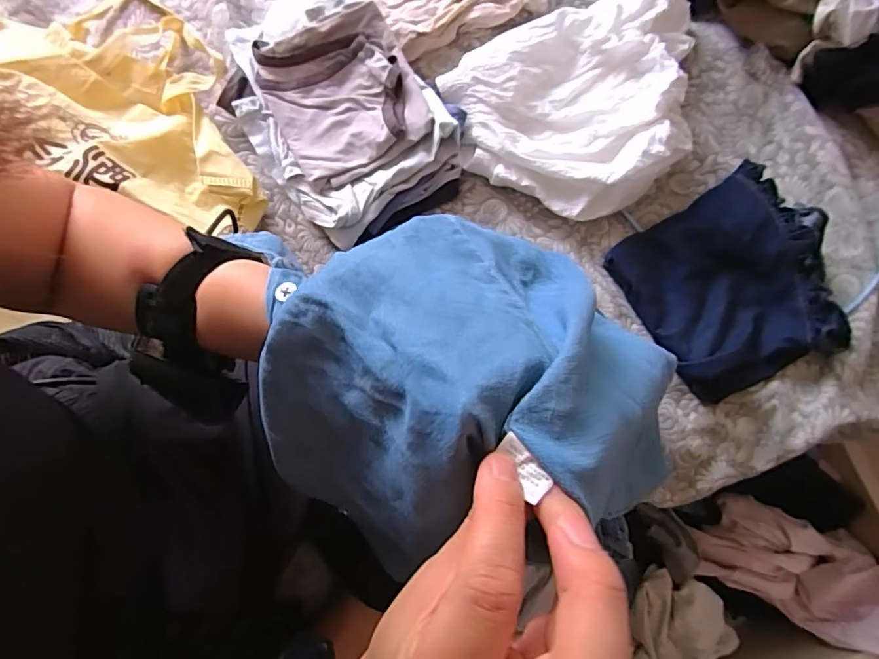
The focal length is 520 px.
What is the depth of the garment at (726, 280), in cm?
54.5
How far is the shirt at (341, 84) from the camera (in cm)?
55.3
